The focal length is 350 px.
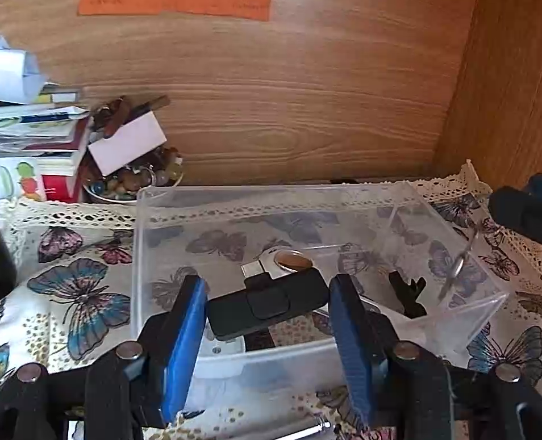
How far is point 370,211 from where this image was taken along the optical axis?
41.3 centimetres

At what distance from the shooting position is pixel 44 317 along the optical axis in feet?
0.72

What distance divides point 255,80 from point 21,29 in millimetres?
275

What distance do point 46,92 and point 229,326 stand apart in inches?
11.96

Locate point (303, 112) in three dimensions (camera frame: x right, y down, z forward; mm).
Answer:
(41, -135, 421)

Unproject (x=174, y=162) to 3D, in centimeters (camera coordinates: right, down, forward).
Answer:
(-10.0, -5.8, 34.7)

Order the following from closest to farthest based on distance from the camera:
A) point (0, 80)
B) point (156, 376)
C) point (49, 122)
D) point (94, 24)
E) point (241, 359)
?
point (156, 376), point (241, 359), point (0, 80), point (49, 122), point (94, 24)

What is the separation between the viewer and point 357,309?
9.5 cm

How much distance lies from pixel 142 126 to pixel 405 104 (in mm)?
362

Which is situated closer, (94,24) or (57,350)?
(57,350)

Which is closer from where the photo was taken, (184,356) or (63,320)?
(184,356)

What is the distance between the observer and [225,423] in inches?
7.60

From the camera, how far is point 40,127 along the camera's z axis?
0.744 feet

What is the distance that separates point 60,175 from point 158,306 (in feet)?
0.46

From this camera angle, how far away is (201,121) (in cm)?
38.6

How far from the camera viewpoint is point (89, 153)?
30.0 cm

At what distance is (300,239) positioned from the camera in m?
0.35

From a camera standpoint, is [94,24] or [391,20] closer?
[94,24]

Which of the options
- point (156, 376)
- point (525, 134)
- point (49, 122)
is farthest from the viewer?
point (525, 134)

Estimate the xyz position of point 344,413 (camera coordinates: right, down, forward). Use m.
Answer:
(0.050, 0.133, 0.209)

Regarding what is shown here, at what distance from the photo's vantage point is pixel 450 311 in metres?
0.20

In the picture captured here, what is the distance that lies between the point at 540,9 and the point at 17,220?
2.072ft

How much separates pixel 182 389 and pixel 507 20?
0.53 meters
